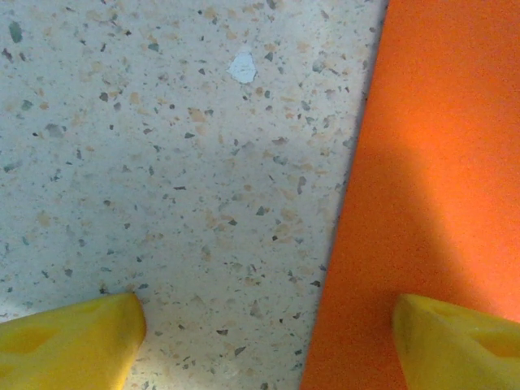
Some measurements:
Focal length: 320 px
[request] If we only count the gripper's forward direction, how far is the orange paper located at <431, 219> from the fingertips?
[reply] 1.3 cm ahead.
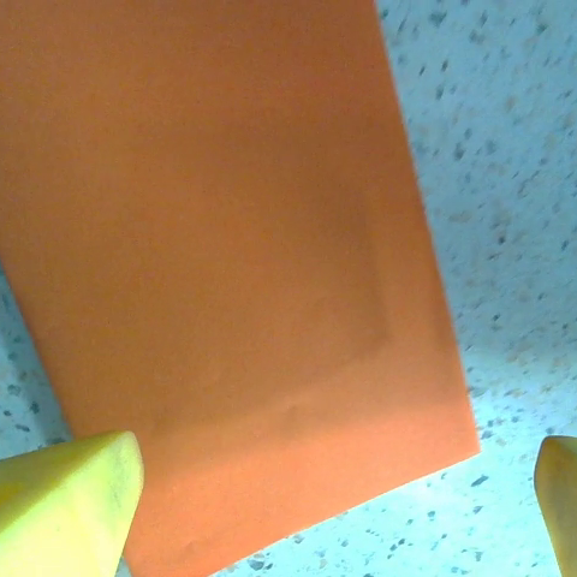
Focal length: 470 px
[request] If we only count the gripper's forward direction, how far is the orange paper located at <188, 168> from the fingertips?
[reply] 4.1 cm ahead.
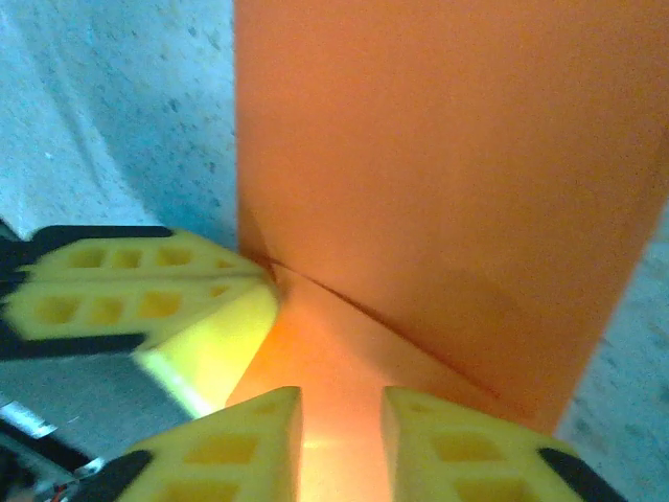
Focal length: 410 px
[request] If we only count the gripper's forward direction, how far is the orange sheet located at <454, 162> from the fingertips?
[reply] 1.3 cm ahead.
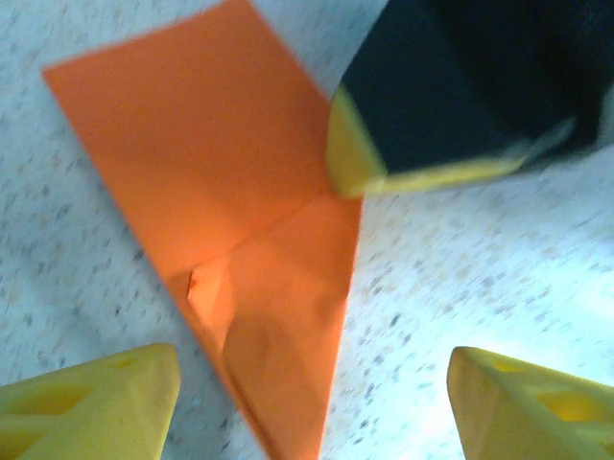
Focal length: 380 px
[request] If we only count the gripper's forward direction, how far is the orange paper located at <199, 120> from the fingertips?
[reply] 10.2 cm ahead.
